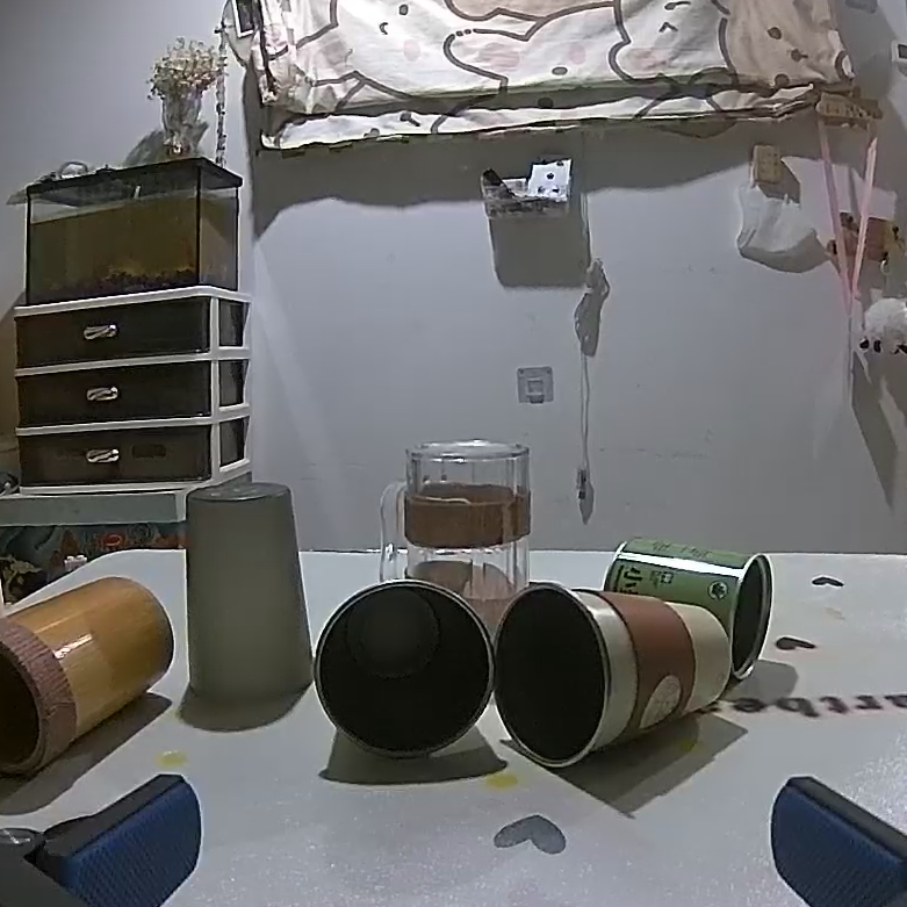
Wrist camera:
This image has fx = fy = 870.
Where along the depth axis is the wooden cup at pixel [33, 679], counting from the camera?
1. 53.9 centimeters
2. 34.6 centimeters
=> 2
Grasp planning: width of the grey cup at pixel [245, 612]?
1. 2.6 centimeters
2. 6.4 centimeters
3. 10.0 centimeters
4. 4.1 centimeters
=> 2
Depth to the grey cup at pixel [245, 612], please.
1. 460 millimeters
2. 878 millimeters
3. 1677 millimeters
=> 1
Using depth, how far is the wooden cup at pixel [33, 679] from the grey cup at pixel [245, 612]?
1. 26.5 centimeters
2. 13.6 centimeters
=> 2
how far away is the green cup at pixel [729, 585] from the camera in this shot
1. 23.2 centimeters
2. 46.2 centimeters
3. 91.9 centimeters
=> 2
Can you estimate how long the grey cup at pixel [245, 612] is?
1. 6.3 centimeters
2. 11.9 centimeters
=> 2
